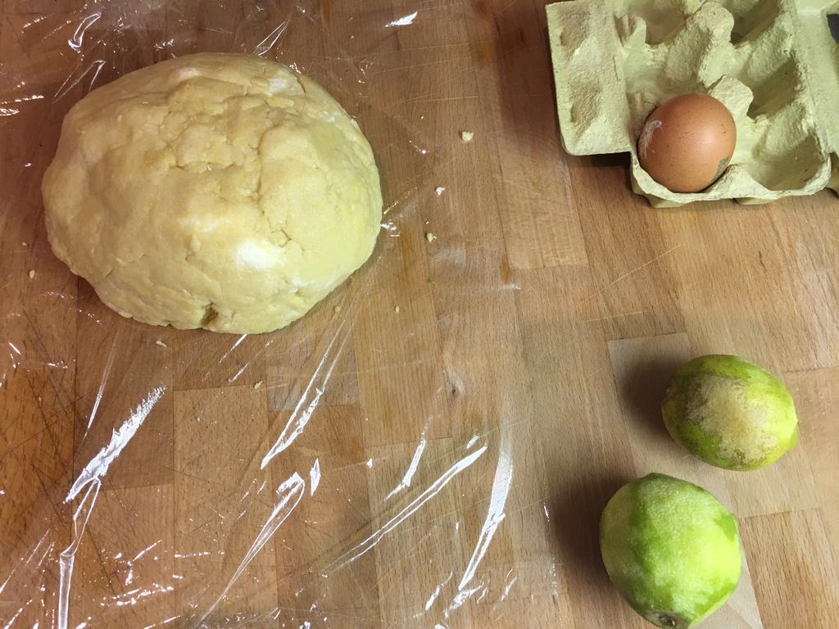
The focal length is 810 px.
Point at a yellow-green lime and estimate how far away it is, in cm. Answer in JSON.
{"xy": [730, 412], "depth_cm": 33.8}
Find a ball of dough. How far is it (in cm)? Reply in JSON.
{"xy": [213, 195], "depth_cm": 32.7}
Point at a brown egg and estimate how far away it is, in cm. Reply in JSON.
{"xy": [687, 142], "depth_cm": 36.6}
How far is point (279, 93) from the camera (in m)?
0.35
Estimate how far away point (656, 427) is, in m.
0.38
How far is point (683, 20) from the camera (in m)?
0.41
